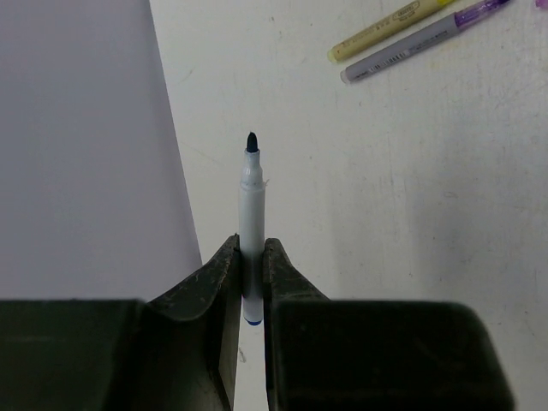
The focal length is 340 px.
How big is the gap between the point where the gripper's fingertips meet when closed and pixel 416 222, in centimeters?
14.6

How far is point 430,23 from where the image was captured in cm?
20.5

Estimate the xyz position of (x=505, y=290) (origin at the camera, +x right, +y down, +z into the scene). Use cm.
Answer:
(15.0, 5.2, 20.9)

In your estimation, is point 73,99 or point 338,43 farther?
point 73,99

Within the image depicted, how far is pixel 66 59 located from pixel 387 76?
360 mm

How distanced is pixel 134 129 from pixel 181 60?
0.108 metres

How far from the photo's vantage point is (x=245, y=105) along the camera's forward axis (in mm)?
350

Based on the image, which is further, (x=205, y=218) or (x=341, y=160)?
(x=205, y=218)

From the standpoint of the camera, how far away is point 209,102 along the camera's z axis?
1.296 ft

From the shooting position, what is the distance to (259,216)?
117 mm

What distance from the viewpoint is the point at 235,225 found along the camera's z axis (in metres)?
0.413

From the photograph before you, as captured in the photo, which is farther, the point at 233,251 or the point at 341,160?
the point at 341,160

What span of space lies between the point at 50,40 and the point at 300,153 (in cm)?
31.5

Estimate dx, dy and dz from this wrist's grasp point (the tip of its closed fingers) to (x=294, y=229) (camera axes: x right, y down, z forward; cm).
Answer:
(3.3, 0.4, 18.8)

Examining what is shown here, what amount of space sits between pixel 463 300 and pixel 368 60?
0.179 m

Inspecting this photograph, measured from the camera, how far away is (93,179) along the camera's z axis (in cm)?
40.7

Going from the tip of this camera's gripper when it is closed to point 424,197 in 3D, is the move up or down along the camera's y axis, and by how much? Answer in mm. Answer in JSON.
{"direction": "up", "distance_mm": 25}

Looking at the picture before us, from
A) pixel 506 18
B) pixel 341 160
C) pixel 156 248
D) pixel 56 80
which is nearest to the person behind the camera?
pixel 506 18

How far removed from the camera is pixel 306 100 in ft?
0.949

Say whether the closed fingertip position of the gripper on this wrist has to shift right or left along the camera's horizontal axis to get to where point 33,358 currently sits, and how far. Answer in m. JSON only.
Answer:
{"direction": "left", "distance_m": 0.016}

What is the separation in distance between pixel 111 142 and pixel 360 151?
1.031 feet

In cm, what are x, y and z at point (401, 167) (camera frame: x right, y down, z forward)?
(9.6, -3.0, 24.1)

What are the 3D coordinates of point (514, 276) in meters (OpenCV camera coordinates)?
(0.151, 0.041, 0.204)

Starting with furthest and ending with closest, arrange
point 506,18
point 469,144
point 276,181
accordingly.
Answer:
point 276,181
point 469,144
point 506,18

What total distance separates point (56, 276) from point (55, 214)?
70 mm

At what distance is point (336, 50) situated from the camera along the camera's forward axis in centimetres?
24.7

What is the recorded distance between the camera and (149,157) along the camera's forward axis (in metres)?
0.453
